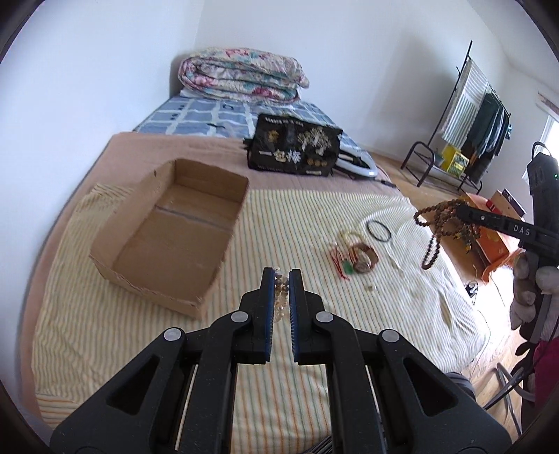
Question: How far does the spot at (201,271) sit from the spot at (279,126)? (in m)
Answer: Approximately 0.378 m.

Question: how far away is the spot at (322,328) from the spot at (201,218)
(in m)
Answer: roughly 0.334 m

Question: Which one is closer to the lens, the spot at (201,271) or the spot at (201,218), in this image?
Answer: The spot at (201,271) is closer to the camera.

